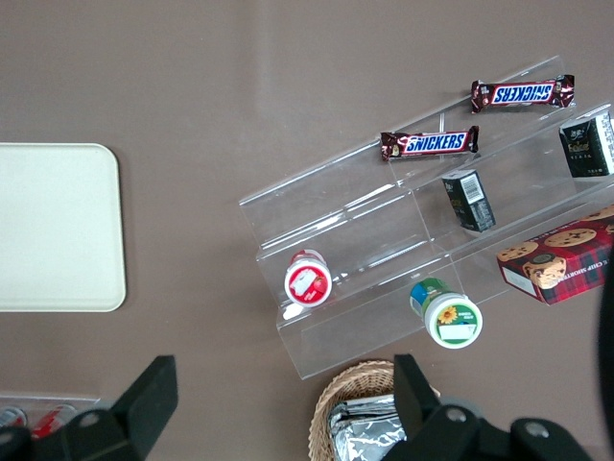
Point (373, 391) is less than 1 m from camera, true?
yes
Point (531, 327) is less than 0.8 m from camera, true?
yes
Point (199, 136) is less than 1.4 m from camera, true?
yes
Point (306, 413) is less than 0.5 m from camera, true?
no
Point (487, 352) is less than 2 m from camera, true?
yes
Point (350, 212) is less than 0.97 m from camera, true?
yes
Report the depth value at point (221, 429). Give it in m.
0.633 m
